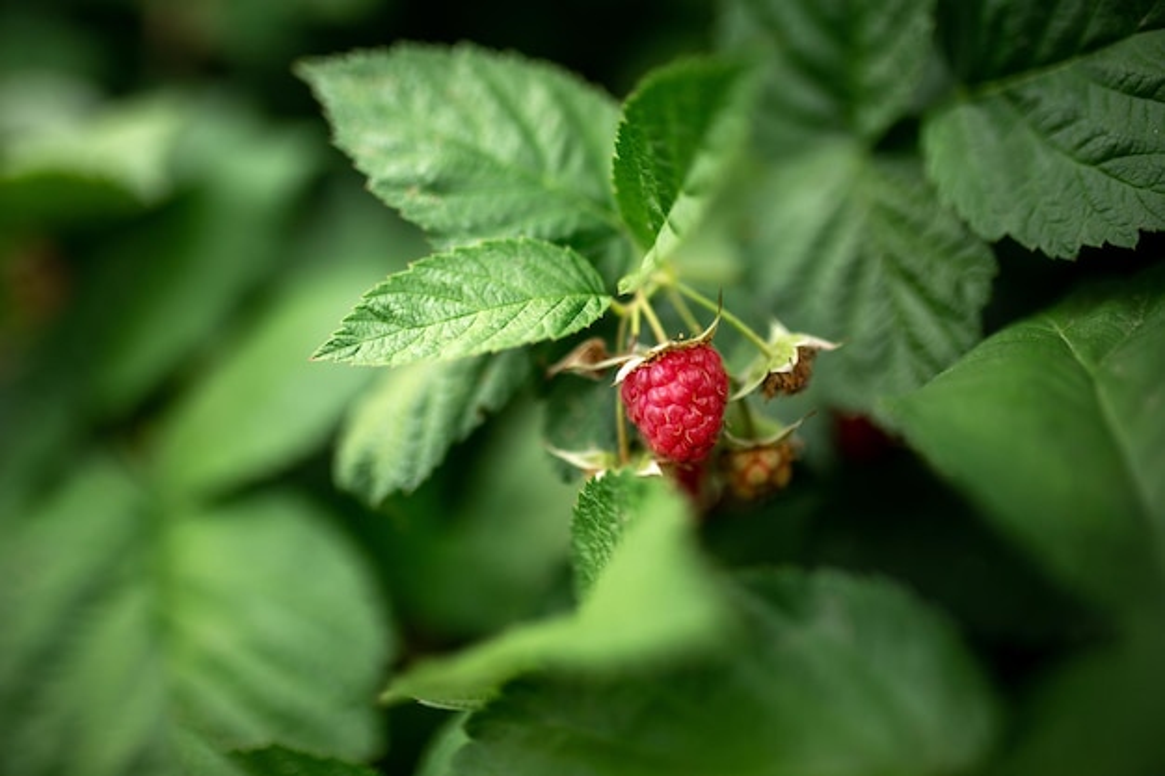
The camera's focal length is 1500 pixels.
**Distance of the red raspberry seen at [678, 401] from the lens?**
9.6 in.

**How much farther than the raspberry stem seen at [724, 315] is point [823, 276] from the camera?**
1.6 in.

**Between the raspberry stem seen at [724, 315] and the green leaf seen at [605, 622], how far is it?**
3.1 in.

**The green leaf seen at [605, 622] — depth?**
8.0 in.

